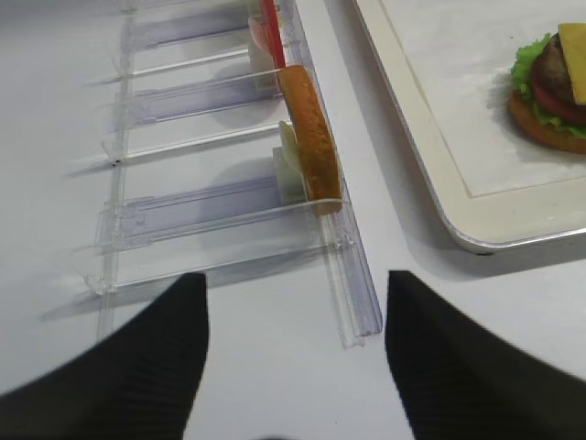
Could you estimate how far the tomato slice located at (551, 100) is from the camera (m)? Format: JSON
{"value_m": 0.320}

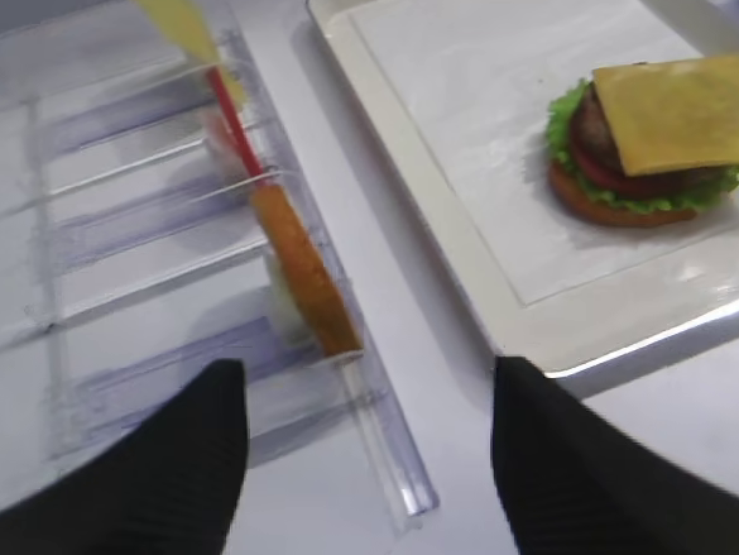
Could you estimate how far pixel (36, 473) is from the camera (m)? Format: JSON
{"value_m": 0.333}

